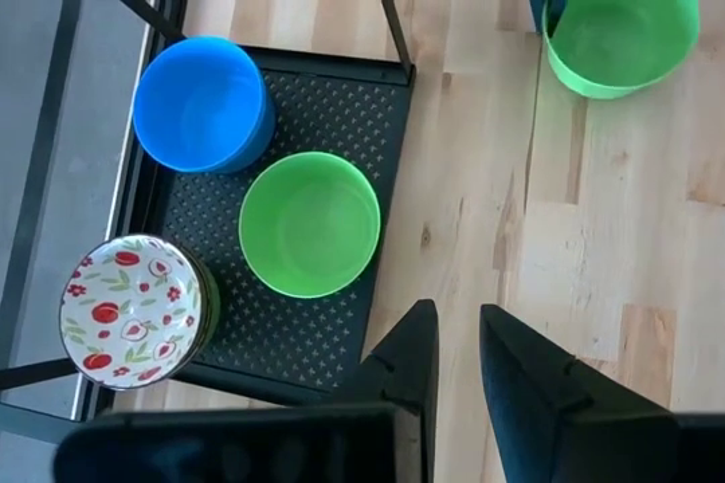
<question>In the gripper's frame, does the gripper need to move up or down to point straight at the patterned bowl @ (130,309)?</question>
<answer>down</answer>
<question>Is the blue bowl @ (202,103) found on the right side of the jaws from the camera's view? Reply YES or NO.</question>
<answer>NO</answer>
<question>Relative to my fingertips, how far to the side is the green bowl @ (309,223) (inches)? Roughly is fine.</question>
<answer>left 4 inches</answer>
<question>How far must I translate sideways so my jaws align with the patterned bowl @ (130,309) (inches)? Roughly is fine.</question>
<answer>left 11 inches</answer>
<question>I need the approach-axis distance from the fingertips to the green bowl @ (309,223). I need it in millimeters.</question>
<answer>276 millimeters</answer>
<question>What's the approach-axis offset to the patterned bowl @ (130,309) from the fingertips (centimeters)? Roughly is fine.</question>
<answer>24 centimeters</answer>
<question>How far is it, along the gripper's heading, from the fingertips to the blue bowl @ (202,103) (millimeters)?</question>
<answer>333 millimeters</answer>
